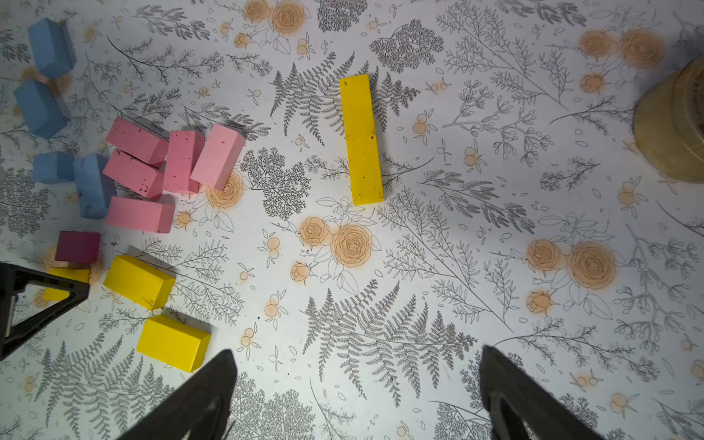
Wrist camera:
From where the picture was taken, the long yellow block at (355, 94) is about 248 millimeters away.
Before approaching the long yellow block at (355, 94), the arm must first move 2 millimeters to the left and 84 millimeters up.
